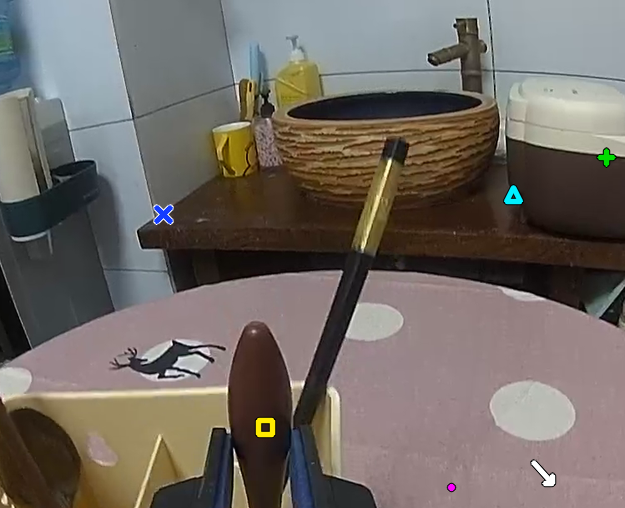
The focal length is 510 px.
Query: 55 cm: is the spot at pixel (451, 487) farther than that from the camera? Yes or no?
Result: no
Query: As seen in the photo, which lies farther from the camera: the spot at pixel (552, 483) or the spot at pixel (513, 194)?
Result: the spot at pixel (513, 194)
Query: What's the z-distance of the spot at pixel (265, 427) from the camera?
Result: 11.5 cm
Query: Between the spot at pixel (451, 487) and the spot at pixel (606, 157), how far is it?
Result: 44.9 cm
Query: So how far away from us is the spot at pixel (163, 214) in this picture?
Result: 89.6 cm
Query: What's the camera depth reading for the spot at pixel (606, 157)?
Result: 54.2 cm
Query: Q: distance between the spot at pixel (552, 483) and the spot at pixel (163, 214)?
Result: 77.5 cm
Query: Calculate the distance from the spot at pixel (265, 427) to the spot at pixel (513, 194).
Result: 76.6 cm
